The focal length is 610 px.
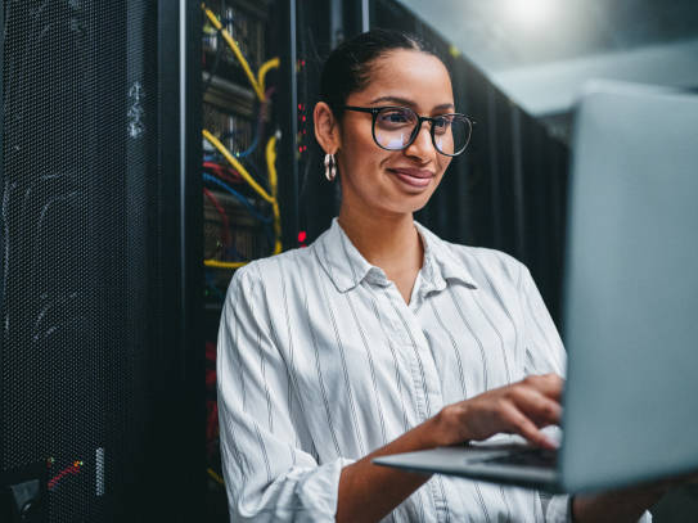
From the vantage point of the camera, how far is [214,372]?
46.4 inches

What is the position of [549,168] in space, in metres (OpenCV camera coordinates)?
(1.39, -0.64, 4.22)

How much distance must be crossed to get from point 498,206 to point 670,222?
2.41m

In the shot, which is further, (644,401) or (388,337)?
(388,337)

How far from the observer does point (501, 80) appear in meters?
5.92

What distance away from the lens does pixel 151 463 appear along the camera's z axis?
38.4 inches

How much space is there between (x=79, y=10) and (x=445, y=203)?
142 cm

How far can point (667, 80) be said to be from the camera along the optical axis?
5.35m

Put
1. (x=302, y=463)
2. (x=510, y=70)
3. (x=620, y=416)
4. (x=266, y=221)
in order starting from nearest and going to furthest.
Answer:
(x=620, y=416) → (x=302, y=463) → (x=266, y=221) → (x=510, y=70)

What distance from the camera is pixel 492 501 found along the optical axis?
85 cm

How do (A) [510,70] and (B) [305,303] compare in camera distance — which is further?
(A) [510,70]

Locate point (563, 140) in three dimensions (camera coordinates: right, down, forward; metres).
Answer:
(1.81, -1.02, 5.14)

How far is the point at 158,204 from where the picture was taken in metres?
1.03

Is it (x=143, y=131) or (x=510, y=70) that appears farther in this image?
(x=510, y=70)

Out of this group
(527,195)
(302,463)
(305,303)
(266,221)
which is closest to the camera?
(302,463)

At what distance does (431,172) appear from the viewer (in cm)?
95

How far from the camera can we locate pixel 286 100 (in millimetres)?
1359

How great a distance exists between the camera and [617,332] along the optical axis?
0.41 m

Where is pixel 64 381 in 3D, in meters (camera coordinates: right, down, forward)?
(-0.39, 0.16, 0.82)

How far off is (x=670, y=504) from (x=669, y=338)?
10.7 ft

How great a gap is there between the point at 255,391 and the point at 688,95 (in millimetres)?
609

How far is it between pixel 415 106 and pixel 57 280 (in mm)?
576

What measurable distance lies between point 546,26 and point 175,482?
477cm
